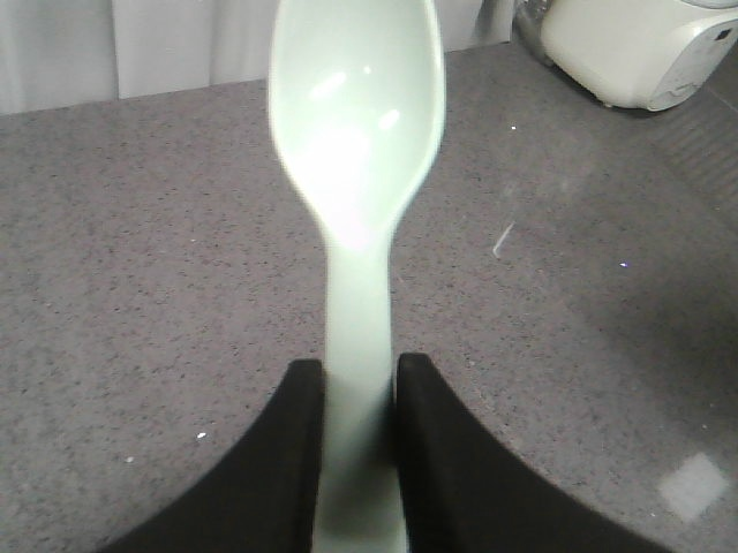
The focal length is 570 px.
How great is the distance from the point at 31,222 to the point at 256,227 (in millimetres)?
183

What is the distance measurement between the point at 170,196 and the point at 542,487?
497 mm

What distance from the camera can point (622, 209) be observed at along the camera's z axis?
65.6 centimetres

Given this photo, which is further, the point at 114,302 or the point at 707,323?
the point at 707,323

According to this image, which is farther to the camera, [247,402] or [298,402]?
[247,402]

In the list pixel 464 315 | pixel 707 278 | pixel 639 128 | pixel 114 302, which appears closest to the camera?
pixel 114 302

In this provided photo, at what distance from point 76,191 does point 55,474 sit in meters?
0.247

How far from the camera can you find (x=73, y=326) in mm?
423

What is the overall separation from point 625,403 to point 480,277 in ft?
0.535

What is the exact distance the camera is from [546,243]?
1.942 feet

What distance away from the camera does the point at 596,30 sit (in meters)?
0.730

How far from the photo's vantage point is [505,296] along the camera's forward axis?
1.752ft

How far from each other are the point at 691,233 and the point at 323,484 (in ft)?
2.273

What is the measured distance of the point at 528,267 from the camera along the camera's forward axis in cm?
56.4

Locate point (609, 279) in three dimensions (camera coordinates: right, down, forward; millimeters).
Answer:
(259, 28, 579)

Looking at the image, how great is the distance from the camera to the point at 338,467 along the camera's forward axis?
0.250 feet

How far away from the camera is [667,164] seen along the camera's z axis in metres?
0.732

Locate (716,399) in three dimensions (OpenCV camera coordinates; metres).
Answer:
(0.326, 0.133, 0.513)

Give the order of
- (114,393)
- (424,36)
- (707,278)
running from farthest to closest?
(707,278) > (114,393) > (424,36)

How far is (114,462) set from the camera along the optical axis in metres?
0.372

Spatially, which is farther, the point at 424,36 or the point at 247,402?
the point at 247,402

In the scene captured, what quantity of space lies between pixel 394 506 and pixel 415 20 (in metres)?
0.109

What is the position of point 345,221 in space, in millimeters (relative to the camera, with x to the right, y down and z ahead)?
(-2, -6, 123)
